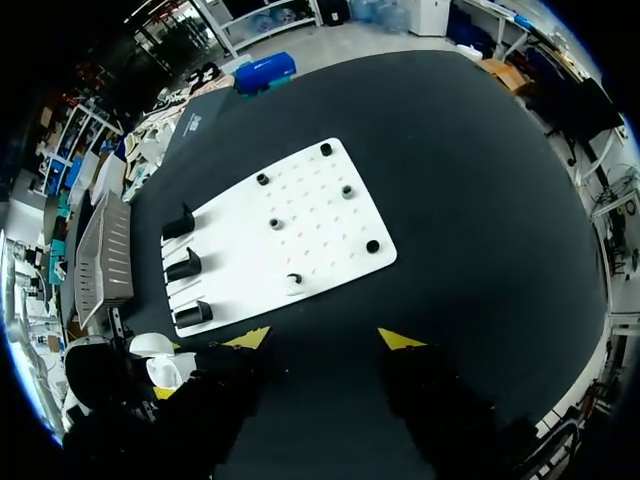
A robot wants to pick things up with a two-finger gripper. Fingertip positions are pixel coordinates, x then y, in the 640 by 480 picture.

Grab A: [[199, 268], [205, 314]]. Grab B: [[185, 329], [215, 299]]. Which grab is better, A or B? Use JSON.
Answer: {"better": "B", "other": "finger_hits_object"}

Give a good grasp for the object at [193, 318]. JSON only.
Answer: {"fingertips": [[193, 299], [204, 332]]}

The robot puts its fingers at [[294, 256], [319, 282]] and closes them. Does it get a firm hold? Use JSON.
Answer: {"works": false, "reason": "misses"}

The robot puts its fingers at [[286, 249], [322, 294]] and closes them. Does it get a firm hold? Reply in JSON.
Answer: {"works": false, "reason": "slips"}

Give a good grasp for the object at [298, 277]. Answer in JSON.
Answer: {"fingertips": [[279, 256], [311, 304]]}

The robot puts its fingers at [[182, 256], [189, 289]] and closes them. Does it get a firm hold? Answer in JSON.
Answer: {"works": true}

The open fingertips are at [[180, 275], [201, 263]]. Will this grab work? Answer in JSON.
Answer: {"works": false, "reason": "too_narrow"}

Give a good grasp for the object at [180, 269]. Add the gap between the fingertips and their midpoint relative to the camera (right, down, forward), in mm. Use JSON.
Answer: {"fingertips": [[182, 257], [193, 285]], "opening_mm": 44, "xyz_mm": [-175, 25, 229]}

